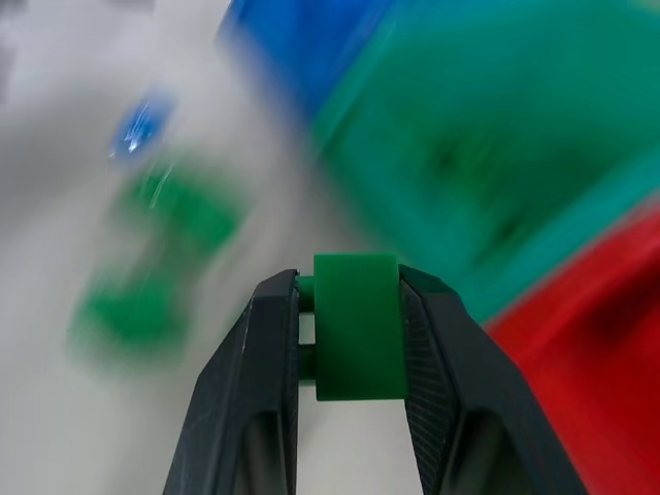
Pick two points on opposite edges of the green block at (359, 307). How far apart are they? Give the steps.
Actual size ≈ 3.1 cm
Endpoints: (358, 255), (361, 399)
Size in pixels = sqrt((361 - 358)^2 + (399 - 255)^2) = 144 px
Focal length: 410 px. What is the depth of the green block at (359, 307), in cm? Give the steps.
Distance = focal length * actual size / size in pixels = 410 * 3.1 / 144 = 8.8 cm
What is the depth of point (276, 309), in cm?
7.5
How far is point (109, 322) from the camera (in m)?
0.143
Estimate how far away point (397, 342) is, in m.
0.085
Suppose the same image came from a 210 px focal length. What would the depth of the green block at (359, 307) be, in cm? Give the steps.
Distance = focal length * actual size / size in pixels = 210 * 3.1 / 144 = 4.5 cm
